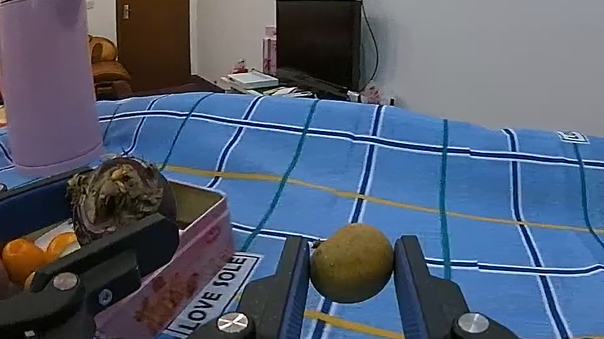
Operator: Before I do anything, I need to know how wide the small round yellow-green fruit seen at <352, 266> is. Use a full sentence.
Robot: The small round yellow-green fruit seen at <352, 266> measures 2.7 centimeters across.
